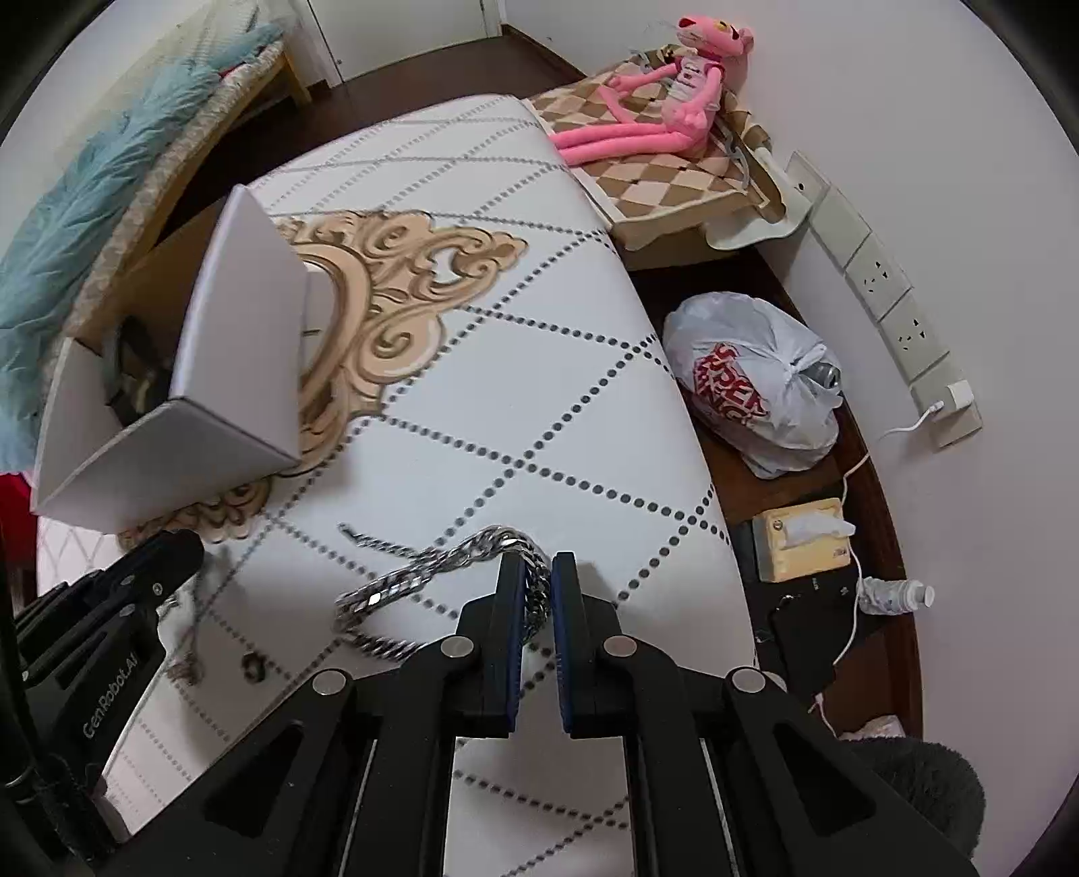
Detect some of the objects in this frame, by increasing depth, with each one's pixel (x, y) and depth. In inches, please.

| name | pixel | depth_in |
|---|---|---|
| white plastic bag | [741, 360] | 17.2 |
| brown checkered cushion | [638, 188] | 19.3 |

